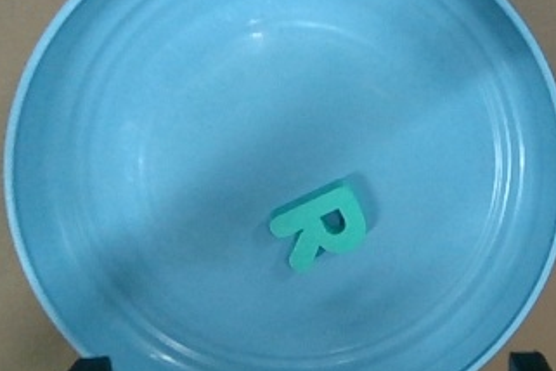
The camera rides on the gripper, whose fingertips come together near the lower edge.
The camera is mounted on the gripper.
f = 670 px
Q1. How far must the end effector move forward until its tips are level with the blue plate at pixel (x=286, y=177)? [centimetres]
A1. 9.6 centimetres from the fingertips.

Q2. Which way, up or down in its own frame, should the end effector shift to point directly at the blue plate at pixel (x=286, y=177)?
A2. Move the gripper up.

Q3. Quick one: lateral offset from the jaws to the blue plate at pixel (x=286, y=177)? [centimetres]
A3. Probably 1.5 centimetres to the left.

